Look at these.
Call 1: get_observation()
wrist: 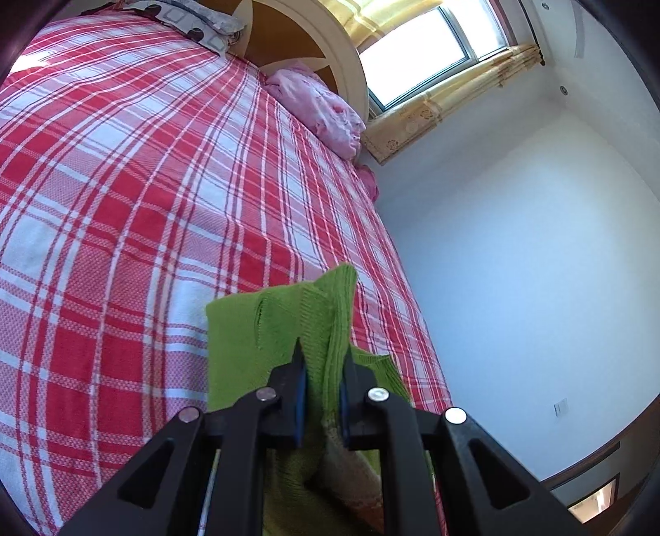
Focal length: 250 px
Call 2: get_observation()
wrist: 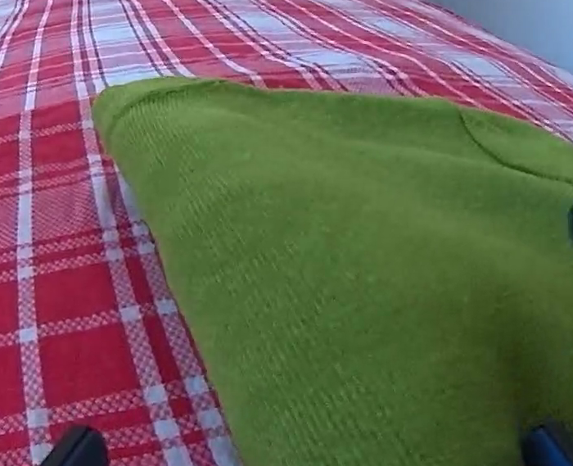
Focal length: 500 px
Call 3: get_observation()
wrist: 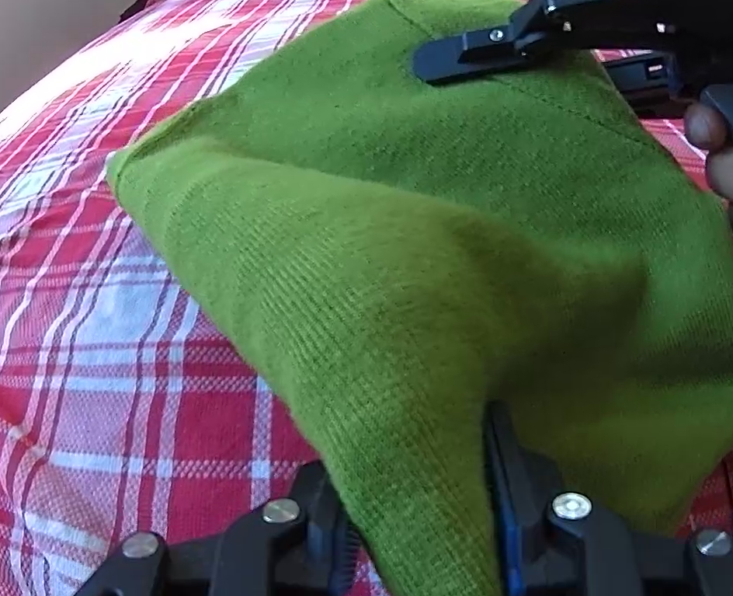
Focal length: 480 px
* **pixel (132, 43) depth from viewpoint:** 24.1 in.
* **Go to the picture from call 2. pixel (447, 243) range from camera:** 5.3 in.
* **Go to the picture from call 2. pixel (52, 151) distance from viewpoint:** 10.6 in.
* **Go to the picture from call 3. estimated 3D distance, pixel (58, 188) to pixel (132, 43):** 17.7 in.
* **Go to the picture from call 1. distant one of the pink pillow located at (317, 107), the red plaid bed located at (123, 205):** The pink pillow.
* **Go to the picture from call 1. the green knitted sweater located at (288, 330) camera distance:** 4.9 in.
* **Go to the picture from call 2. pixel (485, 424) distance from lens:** 3.7 in.
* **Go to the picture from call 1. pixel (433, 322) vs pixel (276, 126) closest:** Pixel (276, 126).
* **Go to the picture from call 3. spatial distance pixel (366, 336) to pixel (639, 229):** 4.3 in.
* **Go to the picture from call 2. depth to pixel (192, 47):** 17.6 in.
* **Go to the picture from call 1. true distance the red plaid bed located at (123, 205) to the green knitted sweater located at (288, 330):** 7.5 in.
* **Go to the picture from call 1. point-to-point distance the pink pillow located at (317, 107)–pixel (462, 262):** 50.8 in.
